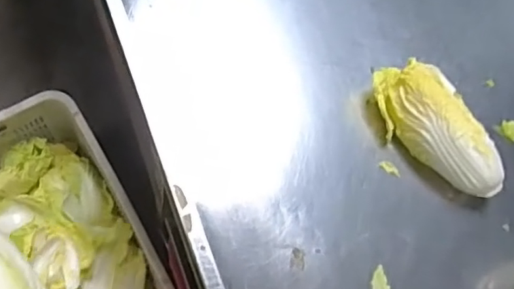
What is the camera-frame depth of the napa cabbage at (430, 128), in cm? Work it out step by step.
Edges: (386, 67), (483, 198)
Actual size parallel to the image plane ~ 20.2 cm
Apparent size = sqrt((483 - 386)**2 + (198 - 67)**2) = 163 px
Focal length ~ 510 px
Distance = focal length * actual size / apparent size = 510 * 20.2 / 163 = 63.2 cm
